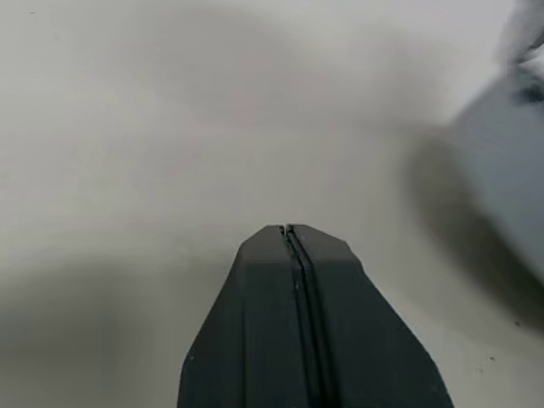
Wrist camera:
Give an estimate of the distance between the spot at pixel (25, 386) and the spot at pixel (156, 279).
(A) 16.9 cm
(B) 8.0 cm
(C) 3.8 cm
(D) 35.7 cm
(C) 3.8 cm
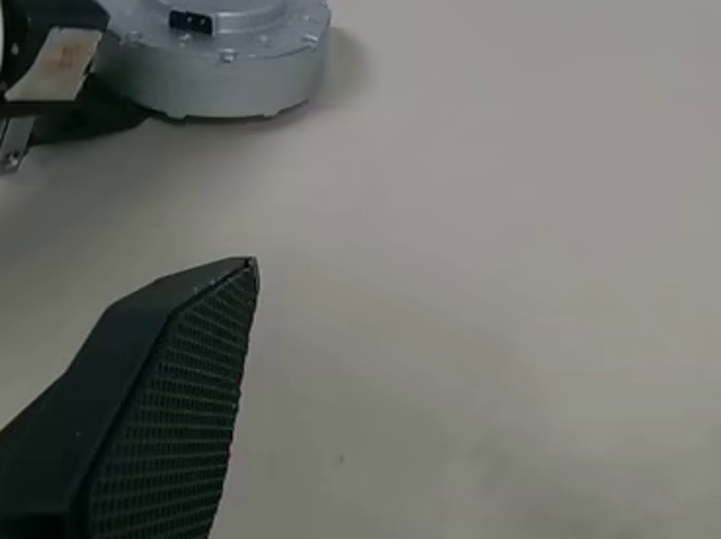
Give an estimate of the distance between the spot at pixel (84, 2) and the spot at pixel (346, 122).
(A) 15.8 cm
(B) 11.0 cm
(B) 11.0 cm
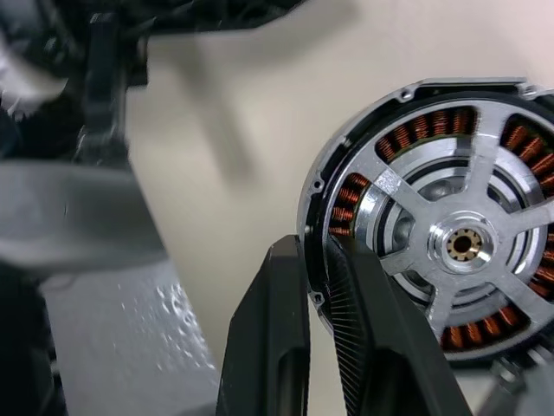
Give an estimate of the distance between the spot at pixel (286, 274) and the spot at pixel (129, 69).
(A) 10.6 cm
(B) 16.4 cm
(A) 10.6 cm
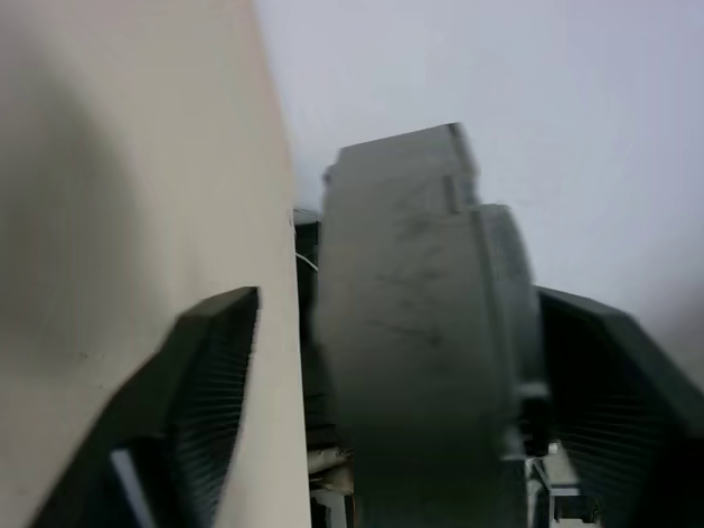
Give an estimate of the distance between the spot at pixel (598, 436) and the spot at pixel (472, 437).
2.3 cm.
